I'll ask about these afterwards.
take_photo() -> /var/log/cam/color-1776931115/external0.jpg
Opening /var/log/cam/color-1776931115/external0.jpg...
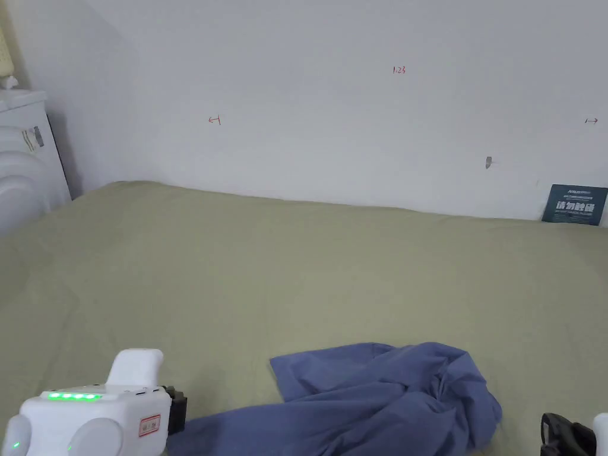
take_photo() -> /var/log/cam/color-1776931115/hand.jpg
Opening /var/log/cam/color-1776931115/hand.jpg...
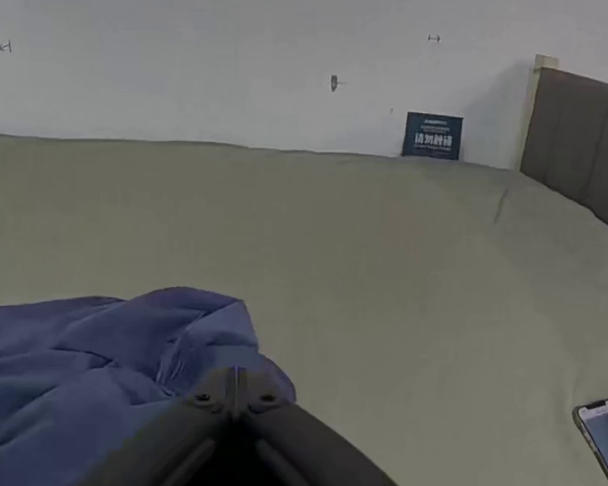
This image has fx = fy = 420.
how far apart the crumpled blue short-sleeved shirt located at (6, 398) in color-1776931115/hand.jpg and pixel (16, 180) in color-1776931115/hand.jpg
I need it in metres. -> 0.623
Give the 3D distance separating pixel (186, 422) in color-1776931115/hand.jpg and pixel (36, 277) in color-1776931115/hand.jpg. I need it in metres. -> 0.498
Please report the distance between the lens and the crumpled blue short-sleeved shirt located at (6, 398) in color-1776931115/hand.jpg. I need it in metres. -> 0.269
